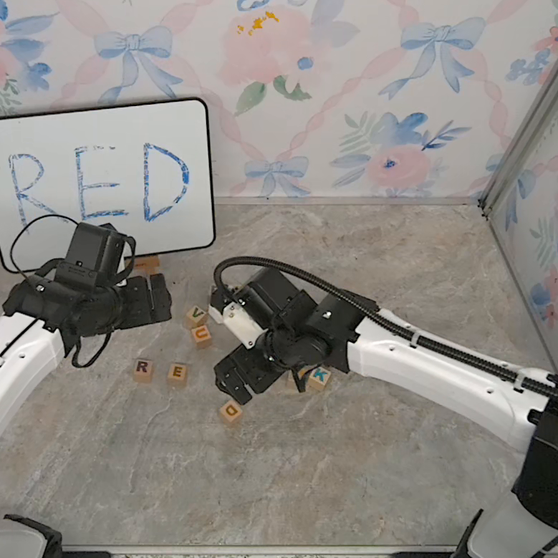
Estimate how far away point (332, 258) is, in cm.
113.8
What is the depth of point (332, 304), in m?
0.60
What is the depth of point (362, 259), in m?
1.14
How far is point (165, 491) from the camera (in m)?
0.84
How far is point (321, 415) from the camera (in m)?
0.92
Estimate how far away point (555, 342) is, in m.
1.06
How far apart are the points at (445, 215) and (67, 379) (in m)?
0.89
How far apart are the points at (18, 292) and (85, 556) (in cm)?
45.7
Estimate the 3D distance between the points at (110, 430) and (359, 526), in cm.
41.9
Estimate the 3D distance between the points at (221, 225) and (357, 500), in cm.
61.2
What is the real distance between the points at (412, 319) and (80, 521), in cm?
69.7
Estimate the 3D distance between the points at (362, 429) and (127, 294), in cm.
47.8
